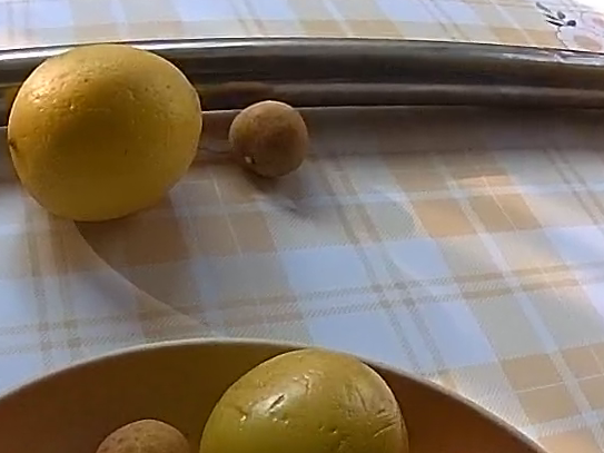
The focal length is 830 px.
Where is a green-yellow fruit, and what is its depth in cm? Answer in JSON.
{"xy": [306, 451], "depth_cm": 17.2}
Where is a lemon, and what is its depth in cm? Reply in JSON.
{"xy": [106, 145], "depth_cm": 23.3}
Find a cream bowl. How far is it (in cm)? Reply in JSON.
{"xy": [472, 432], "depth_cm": 20.5}
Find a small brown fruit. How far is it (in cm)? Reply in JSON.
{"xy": [269, 139], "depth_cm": 27.9}
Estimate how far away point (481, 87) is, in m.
0.333
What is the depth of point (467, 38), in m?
0.395
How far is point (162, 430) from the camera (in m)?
0.191
